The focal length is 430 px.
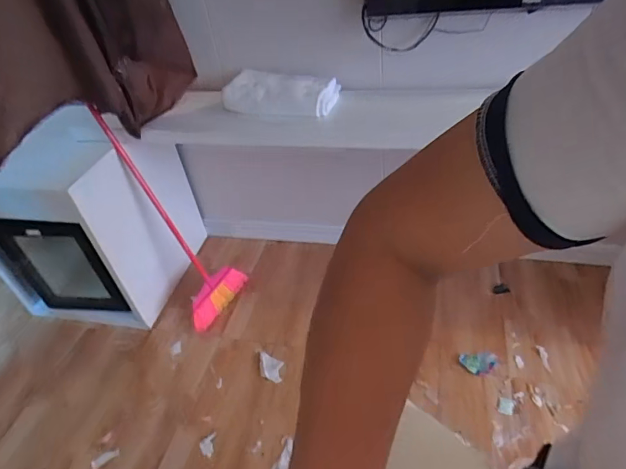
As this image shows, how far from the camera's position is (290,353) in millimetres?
1567

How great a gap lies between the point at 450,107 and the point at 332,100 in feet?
1.302

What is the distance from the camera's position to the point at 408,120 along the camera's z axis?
1.474 meters

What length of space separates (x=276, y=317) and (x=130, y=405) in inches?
22.82

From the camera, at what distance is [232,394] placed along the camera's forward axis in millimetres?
1510

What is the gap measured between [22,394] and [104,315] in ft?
1.252

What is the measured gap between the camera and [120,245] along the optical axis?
154.1 centimetres

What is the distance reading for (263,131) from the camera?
55.70 inches

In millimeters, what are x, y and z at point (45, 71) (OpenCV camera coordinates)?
(-758, -463, 1229)

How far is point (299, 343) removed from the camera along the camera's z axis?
1.582 meters

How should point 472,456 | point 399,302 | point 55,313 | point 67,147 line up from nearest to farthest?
point 399,302, point 472,456, point 67,147, point 55,313

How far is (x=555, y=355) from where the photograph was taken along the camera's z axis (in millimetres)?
1477

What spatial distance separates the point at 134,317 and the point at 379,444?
1.661 m

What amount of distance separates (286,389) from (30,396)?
2.952ft

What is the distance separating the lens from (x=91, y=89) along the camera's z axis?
133.5 cm

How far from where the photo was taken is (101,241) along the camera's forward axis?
59.02 inches

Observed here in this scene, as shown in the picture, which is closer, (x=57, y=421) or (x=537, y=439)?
(x=537, y=439)

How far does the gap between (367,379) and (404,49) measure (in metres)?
1.300

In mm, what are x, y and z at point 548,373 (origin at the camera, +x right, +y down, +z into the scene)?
(781, 459, 1439)

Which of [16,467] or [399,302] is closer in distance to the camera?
[399,302]

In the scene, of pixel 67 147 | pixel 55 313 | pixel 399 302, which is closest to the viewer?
pixel 399 302

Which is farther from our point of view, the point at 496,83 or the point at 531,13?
the point at 496,83

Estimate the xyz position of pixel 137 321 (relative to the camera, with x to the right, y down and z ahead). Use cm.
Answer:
(-71.2, 35.1, 176.1)
